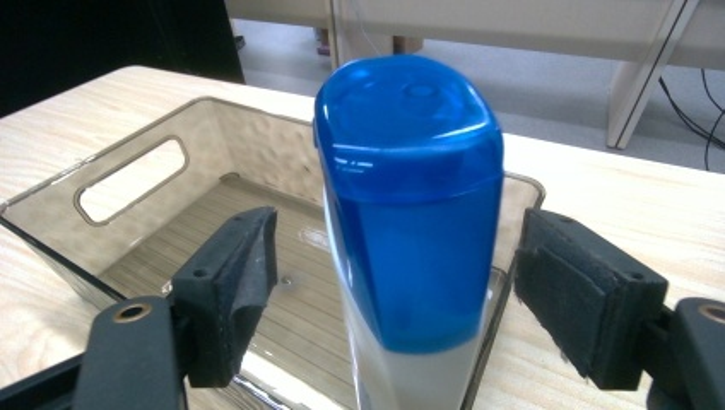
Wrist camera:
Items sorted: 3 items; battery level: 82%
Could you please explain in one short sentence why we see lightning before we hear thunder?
Light travels much faster than sound, so the flash reaches us first.
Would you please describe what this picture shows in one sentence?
A black gripper is positioned around a blue and white container, with a see-through tray on a light wooden table behind it.
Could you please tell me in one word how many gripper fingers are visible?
Two
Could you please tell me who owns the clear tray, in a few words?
Sorry, I can't tell.
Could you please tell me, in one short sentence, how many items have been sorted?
So far, 3 items have been sorted.
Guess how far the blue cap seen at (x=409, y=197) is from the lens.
As far as I can tell, the blue cap seen at (x=409, y=197) is 6 centimetres from the camera.
